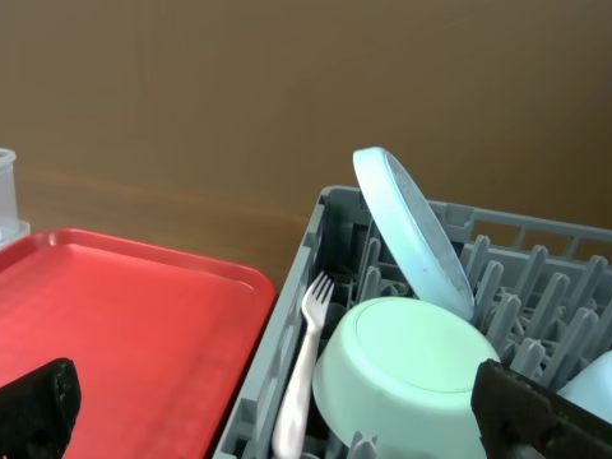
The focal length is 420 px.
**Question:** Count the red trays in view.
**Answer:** One red tray

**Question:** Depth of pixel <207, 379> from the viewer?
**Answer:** 12.6 in

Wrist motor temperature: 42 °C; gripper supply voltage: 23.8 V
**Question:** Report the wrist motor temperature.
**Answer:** The wrist motor temperature is 42 °C.

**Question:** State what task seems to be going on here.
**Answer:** The gripper seems to be loading or unloading dishes in a dish rack.

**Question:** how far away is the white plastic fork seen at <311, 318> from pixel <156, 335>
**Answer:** 5.7 in

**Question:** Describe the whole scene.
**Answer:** A grey dish rack holds a pale fork, an upside-down light green bowl and a light blue dish standing on its edge, with part of another pale blue item at the right. To its left is a red tray, with part of a clear container behind it. The dark tips of a gripper show at the lower left and lower right, and a plain brown surface fills the background.

